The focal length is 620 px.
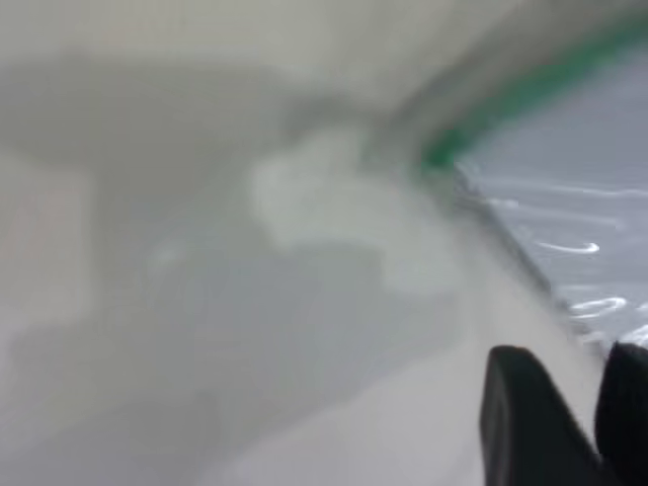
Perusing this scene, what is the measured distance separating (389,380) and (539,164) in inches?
3.99

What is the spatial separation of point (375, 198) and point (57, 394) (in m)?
0.128

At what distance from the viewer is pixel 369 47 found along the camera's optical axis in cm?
21.8

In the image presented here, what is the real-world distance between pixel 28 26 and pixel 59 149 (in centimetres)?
3.8

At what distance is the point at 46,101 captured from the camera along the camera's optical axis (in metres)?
0.196

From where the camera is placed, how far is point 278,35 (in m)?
0.211

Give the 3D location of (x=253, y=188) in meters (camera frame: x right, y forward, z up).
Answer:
(-0.027, 0.216, 0.022)

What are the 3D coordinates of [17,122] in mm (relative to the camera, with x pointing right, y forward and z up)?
(-98, 195, 40)

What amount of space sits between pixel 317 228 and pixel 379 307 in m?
0.039

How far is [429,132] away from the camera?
8.99 inches

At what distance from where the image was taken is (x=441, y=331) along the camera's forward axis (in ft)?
0.791

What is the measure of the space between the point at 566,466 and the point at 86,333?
0.169 meters

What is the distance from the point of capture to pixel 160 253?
21.2 centimetres

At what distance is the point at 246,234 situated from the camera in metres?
0.218

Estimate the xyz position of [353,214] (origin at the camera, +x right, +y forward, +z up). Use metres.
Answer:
(0.008, 0.226, 0.013)

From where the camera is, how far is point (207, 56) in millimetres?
206

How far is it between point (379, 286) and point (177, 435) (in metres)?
0.090

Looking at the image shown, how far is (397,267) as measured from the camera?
0.233m
